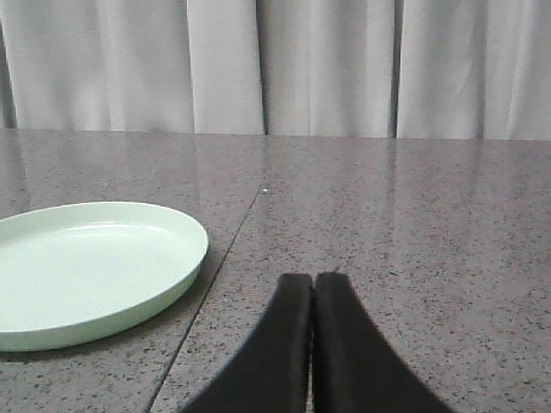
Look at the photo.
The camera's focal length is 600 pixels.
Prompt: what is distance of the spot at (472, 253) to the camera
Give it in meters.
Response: 0.452 m.

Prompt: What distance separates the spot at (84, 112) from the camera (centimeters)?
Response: 82.5 cm.

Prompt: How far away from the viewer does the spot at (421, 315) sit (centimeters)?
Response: 37.5 cm.

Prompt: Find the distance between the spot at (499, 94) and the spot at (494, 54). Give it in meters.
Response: 0.070 m.

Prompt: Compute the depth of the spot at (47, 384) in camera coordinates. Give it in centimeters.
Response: 32.9 cm.

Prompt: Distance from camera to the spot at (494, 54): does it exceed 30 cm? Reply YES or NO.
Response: YES.

